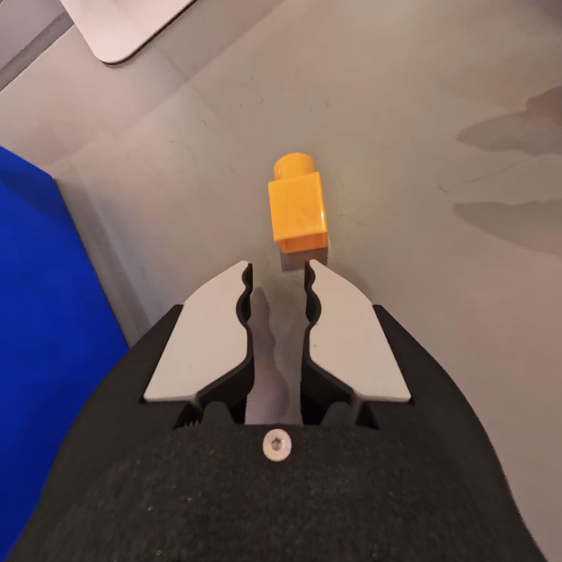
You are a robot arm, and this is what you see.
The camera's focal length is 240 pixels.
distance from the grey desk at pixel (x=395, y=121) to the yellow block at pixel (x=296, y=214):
0.104m
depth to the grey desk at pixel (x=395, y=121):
0.164m
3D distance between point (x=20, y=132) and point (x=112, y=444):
0.348m
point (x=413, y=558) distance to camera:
0.036m
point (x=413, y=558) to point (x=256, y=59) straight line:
0.277m
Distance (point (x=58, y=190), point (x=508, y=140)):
0.349m
